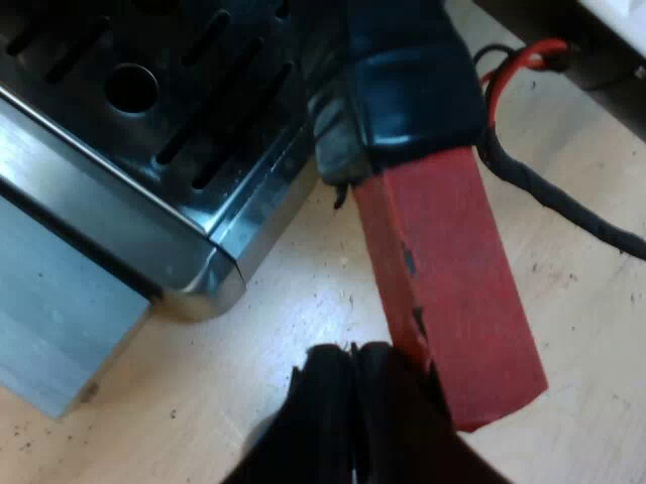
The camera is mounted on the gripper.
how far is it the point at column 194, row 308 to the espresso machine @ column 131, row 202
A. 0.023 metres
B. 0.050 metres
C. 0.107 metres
B
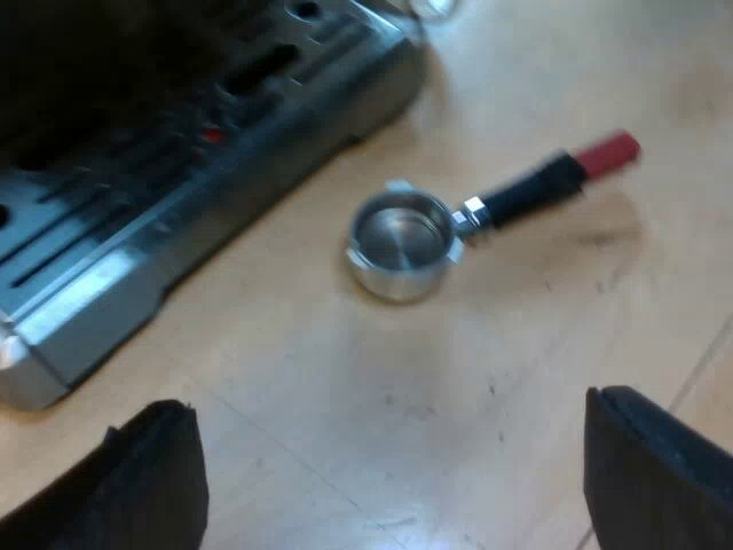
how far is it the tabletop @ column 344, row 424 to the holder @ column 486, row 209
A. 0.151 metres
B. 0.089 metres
A
